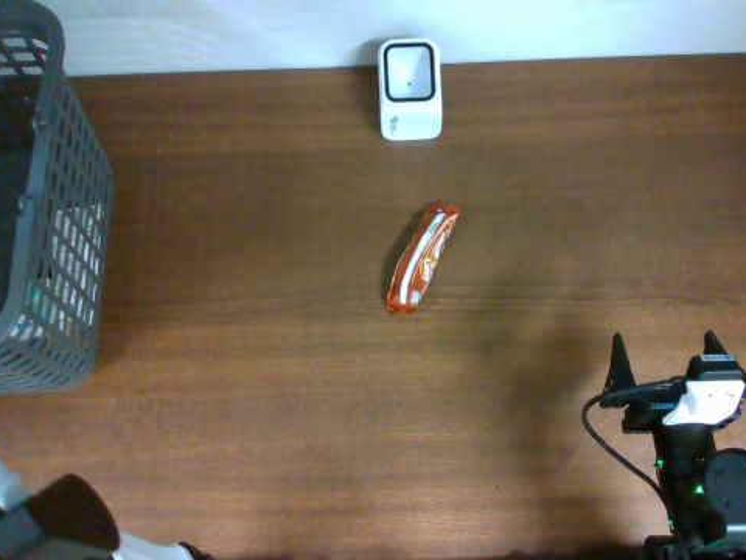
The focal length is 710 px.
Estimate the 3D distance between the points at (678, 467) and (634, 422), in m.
0.061
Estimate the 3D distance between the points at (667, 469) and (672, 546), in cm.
7.7
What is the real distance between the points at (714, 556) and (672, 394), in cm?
15.1
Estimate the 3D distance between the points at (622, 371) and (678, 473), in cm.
11.0
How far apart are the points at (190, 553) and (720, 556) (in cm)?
50.0
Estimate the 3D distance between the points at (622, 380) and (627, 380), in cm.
0.5
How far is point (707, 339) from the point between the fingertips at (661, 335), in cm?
4.8
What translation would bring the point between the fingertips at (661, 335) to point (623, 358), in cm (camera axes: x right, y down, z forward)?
-5.2, 2.1, -3.6
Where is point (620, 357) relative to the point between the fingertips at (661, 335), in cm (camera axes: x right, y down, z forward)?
-5.5, 2.0, -3.5
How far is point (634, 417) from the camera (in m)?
0.710
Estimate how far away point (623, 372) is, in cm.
72.2
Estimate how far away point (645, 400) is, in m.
0.702
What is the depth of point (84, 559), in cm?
46.8
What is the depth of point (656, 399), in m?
0.703
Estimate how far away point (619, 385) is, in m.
0.710
